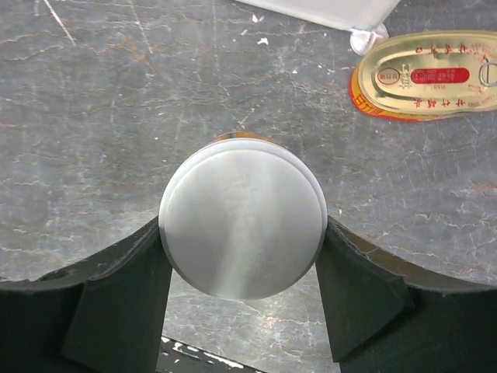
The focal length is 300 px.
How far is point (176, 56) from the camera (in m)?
0.33
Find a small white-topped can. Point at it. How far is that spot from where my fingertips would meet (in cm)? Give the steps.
Where the fingertips would meet: pixel (244, 221), depth ≈ 14.9 cm
Small white-topped can: pixel (244, 215), depth ≈ 11.4 cm
Forward = object depth - fingertip depth = 11.4 - 14.9 = -3.5 cm
Right of the fingertips ≈ 0.0 cm
Down from the fingertips ≈ -0.6 cm
Straight-line distance = √(forward² + right² + down²) = √((-3.5)² + 0.0² + (-0.6)²) = 3.6 cm
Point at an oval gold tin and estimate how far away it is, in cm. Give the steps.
Position in the image: (440, 73)
Opposite edges: (427, 33), (427, 114)
Size in pixels = 114 - 33 = 81 px
Real size ≈ 7.2 cm
Distance from the camera = focal length · real size / size in pixels = 300 · 7.2 / 81 = 26.7 cm
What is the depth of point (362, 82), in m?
0.28
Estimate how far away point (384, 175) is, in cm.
31.9
